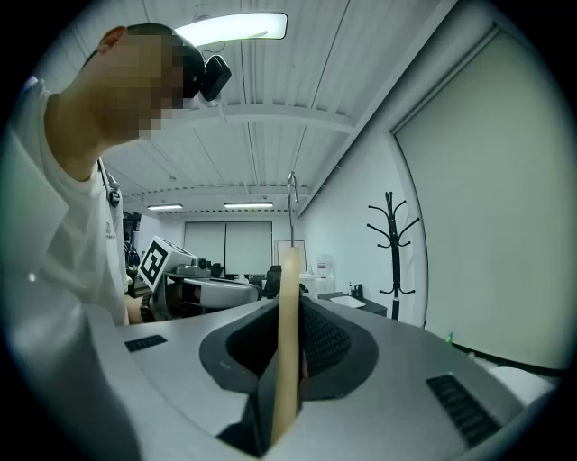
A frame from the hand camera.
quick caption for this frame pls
A fisheye view of a bright office-like room, with a person wearing a head-mounted device on the left and a gripper-like fixture in the foreground.
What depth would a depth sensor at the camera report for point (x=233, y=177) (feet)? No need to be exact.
about 9 feet
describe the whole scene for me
It's a fisheye view inside a white room with ceiling lights, a large pale blind on the right and a coat stand against the wall. A person in a white top with a device strapped to their head leans in on the left, near a cube with a black-and-white marker. A grey surface with dark parts and a long tan upright piece fills the foreground, and cluttered desks sit at the back.
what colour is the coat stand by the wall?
The coat stand is black.
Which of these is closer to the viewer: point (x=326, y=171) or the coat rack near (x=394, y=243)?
the coat rack near (x=394, y=243)
